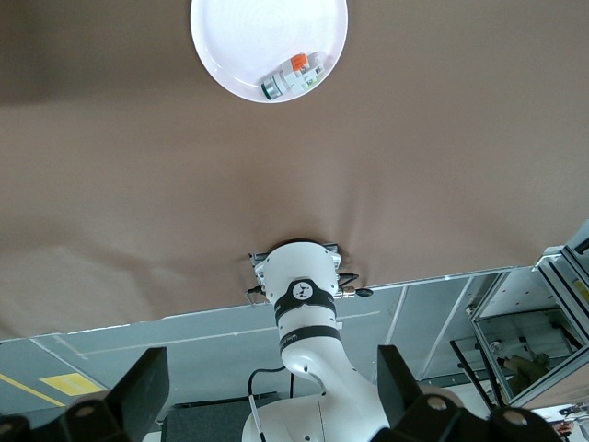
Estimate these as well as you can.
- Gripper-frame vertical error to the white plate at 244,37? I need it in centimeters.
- The gripper's vertical error to the white plate at 244,37, expressed in its own frame, is 25.4 cm up.
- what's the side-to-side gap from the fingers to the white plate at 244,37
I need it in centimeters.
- For the fingers to line up with the white plate at 244,37, the hand should shift 5.0 cm left.
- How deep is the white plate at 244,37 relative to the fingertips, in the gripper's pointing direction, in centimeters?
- The approach depth from the fingertips to the white plate at 244,37 is about 30.3 cm.
